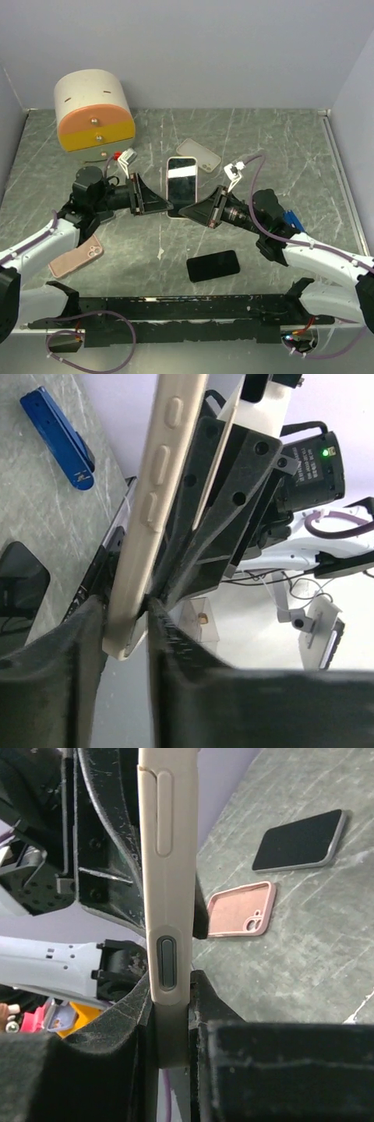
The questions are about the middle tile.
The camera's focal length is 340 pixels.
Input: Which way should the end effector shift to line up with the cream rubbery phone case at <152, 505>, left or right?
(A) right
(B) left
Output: A
